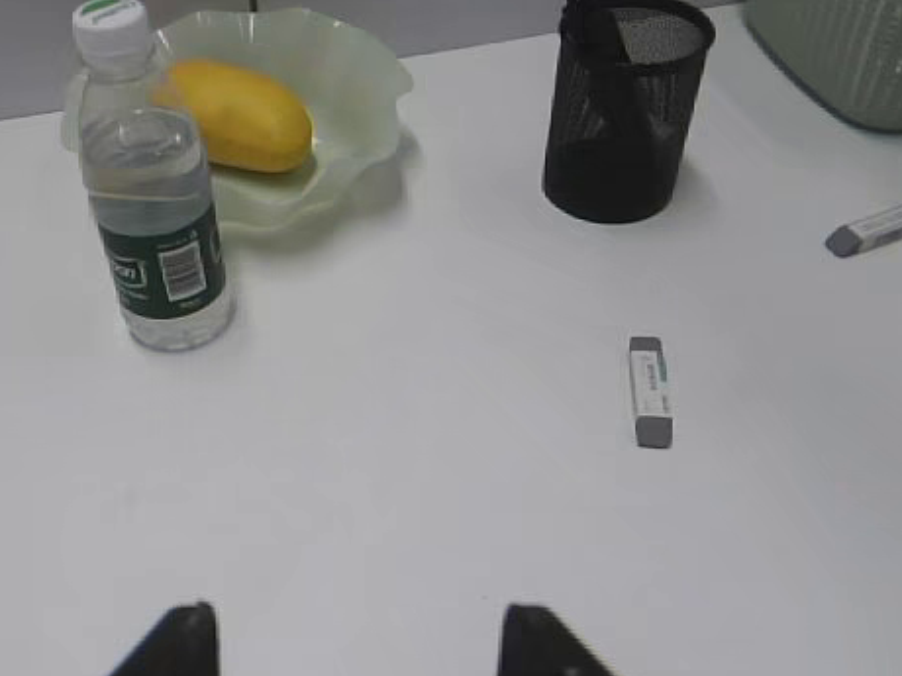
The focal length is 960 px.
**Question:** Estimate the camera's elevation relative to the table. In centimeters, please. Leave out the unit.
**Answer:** 34.8

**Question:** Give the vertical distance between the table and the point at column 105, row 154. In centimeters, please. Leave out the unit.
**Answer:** 12.1

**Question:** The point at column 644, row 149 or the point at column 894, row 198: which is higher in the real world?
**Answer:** point at column 644, row 149

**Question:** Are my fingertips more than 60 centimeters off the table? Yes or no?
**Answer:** No.

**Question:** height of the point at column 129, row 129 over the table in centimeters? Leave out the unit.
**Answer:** 13.0

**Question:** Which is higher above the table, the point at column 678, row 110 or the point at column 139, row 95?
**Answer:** point at column 139, row 95

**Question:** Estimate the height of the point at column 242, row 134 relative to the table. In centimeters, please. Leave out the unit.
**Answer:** 3.8

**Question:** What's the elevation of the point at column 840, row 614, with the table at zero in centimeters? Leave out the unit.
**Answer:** 0.0

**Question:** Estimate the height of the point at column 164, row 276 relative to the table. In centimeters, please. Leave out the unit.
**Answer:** 6.2

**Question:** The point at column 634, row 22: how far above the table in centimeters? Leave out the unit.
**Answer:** 9.1

